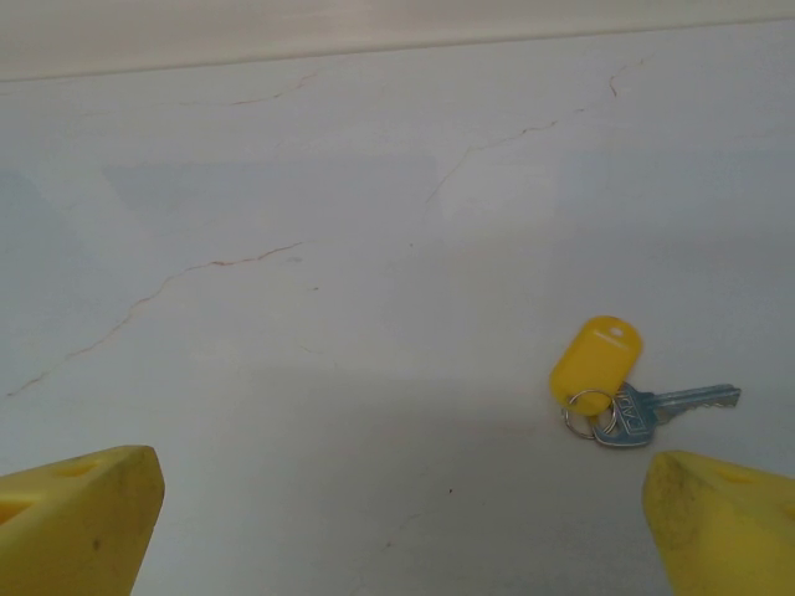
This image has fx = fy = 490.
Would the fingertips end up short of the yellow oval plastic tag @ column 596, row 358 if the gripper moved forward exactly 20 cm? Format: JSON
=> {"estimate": false}
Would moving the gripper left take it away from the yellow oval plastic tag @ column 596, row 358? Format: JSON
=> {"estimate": true}
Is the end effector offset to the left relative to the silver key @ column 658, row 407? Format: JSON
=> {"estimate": true}
